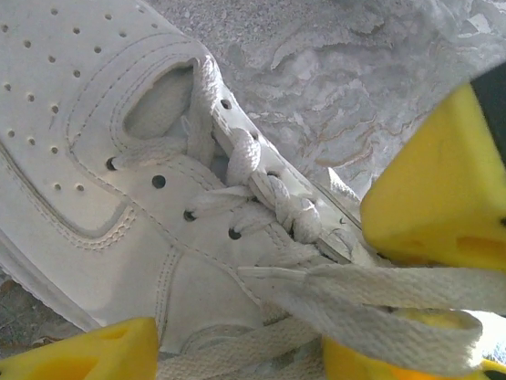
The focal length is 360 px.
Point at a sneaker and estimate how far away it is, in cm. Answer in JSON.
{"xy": [106, 167], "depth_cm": 9.9}
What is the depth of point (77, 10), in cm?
10.3
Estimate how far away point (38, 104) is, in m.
0.098
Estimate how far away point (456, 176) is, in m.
0.068
